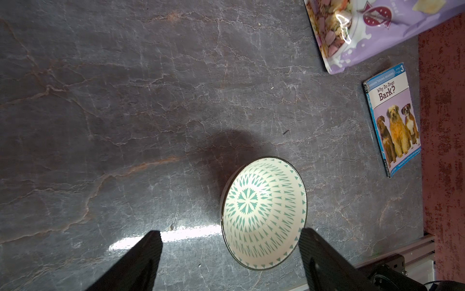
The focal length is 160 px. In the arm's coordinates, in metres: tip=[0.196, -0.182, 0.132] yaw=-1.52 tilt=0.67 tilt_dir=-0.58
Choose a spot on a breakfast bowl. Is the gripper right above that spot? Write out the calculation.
Breakfast bowl: at (263, 214)
Where the gripper would land: (189, 192)
Error right in the image ≈ 0.102 m
Error up in the image ≈ -0.034 m
Image right, in the arm's axes = (cos(yaw), sin(yaw)) = (cos(-1.52), sin(-1.52)) = (0.051, -0.999)
Image up, in the arm's axes = (-sin(yaw), cos(yaw)) = (0.999, 0.051)
Move = error right · image right + error up · image up = 0.102 · (0.051, -0.999) + (-0.034) · (0.999, 0.051) = (-0.029, -0.104) m
New position = tip + move = (0.196, -0.182) + (-0.029, -0.104) = (0.167, -0.286) m
Length of the move = √((-0.029)² + (-0.104)²) = 0.108 m
Lined up (within 0.02 m)? 0.108 ≥ 0.02, so no
